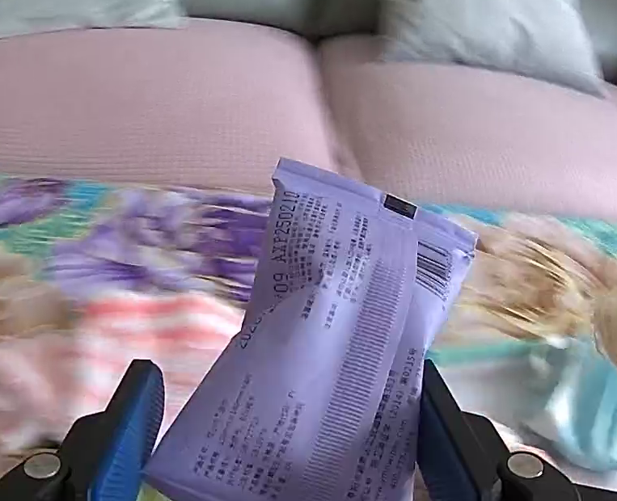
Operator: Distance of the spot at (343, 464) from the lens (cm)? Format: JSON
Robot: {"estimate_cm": 9.6}
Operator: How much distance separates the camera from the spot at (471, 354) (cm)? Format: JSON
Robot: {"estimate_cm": 26.1}
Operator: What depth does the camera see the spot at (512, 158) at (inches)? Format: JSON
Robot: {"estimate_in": 20.2}
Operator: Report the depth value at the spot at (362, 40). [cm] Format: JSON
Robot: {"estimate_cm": 83.7}
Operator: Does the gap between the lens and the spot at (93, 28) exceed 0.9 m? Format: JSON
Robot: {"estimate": false}
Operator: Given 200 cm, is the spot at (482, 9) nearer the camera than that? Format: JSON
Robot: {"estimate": true}
